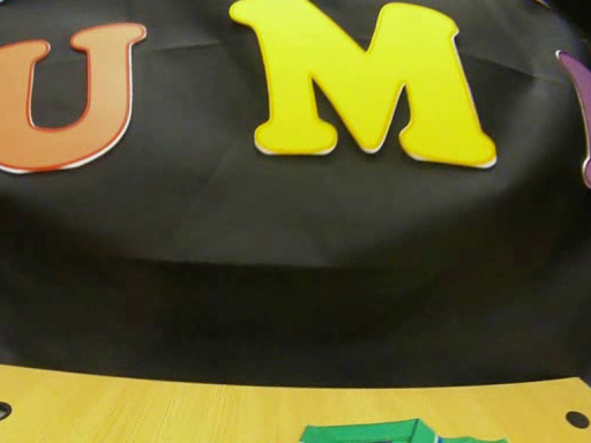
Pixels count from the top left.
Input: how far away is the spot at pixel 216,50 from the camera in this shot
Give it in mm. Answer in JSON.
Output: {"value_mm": 438}
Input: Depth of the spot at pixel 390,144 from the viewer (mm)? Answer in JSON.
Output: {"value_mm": 454}
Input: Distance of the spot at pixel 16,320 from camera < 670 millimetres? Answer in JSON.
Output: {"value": true}
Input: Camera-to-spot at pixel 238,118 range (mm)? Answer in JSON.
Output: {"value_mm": 431}
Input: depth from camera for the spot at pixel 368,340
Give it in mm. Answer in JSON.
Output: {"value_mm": 461}
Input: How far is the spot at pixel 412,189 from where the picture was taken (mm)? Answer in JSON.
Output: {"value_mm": 450}
